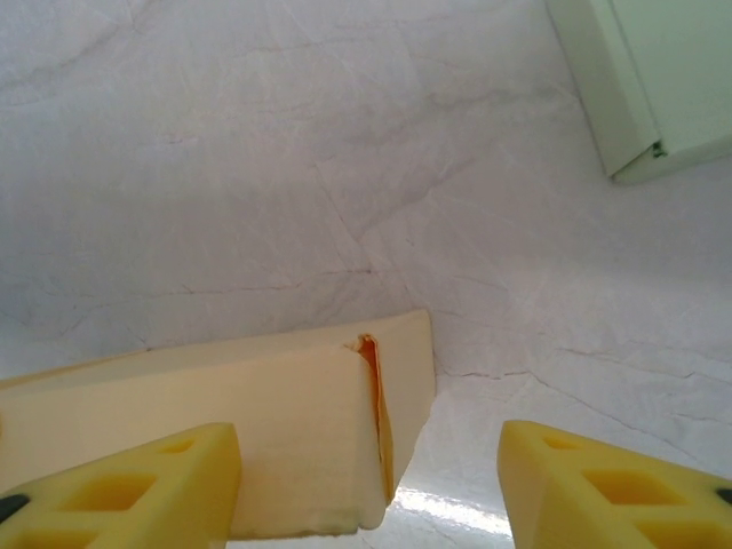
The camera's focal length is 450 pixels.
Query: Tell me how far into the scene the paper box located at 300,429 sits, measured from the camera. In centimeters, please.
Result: 9.6 cm.
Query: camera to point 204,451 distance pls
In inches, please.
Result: 3.1 in.
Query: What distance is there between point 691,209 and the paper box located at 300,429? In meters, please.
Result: 0.177 m.
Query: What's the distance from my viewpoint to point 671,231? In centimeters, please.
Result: 17.9 cm.
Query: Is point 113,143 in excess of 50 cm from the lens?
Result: No.
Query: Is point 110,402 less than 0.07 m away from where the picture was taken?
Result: No.
